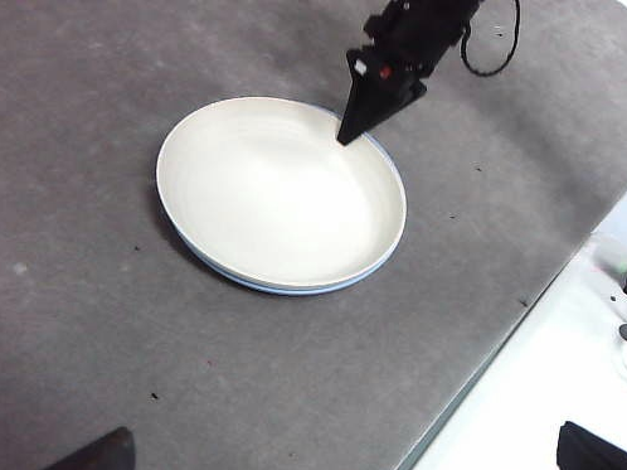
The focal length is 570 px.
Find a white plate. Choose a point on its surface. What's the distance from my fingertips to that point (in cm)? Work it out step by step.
Where the fingertips would meet: pixel (352, 440), depth ≈ 12.3 cm
White plate: pixel (273, 189), depth ≈ 49.7 cm
Ahead = object depth - fingertip depth = 49.7 - 12.3 = 37.4 cm
Right of the fingertips ≈ -6.6 cm
Down from the fingertips ≈ -12.8 cm
Total distance = √(ahead² + right² + down²) = √(37.4² + (-6.6)² + (-12.8)²) = 40.1 cm
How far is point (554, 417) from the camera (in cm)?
45.3
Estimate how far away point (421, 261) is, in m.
0.51
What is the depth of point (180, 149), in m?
0.47
